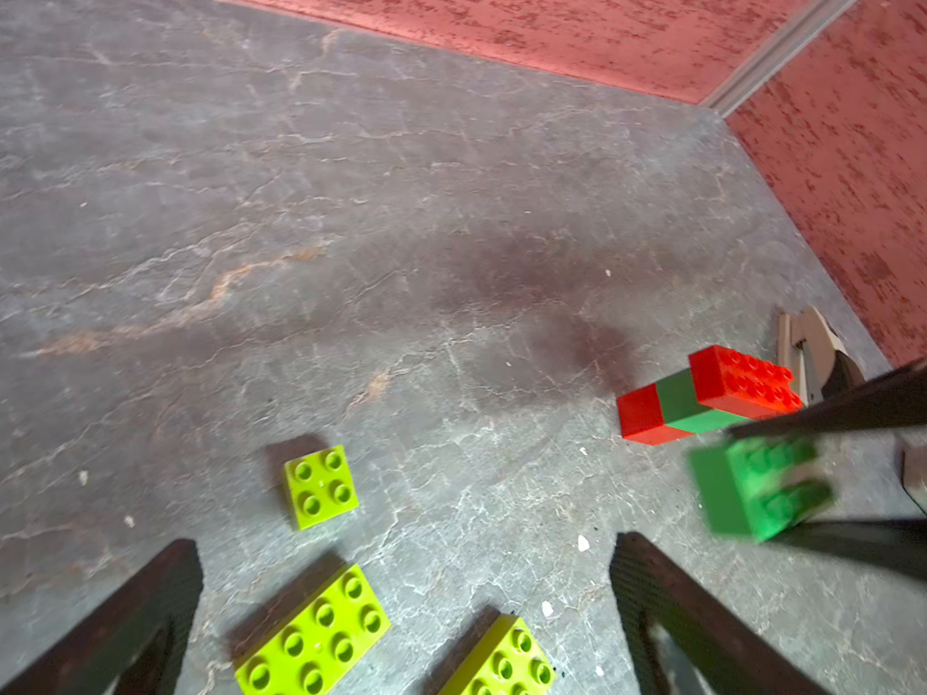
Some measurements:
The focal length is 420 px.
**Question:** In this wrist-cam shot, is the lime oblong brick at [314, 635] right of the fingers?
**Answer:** No.

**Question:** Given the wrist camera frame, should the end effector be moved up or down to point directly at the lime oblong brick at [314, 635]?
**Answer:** down

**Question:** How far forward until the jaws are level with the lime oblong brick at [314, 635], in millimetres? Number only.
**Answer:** 46

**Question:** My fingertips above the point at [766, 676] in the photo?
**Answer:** Yes.

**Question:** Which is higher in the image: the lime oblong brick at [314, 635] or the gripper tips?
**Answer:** The gripper tips.

